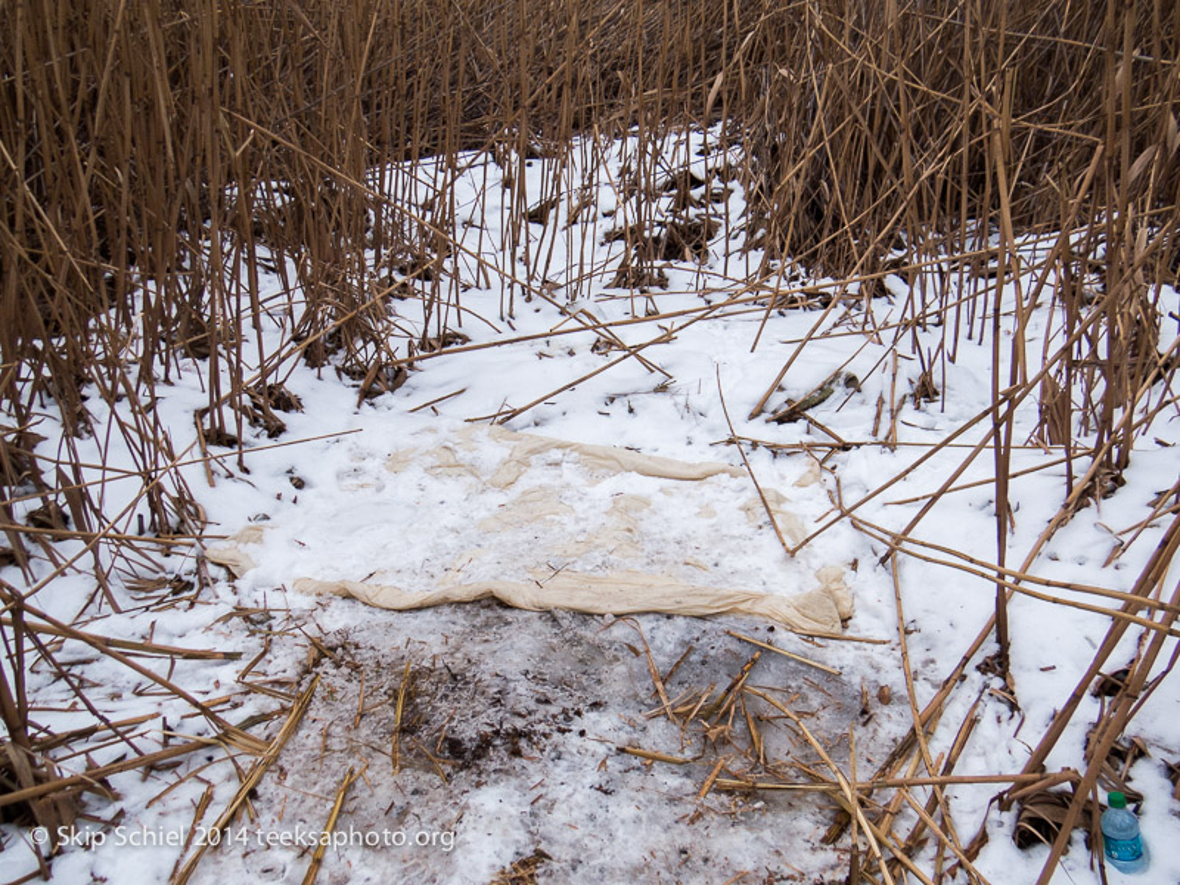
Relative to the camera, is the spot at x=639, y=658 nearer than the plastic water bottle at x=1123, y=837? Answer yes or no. No
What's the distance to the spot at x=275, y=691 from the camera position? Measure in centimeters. 303.6
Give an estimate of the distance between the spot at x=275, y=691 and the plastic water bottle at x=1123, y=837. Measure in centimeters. 216.4
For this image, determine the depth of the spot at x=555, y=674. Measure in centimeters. 317.4
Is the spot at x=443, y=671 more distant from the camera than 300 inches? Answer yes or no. No
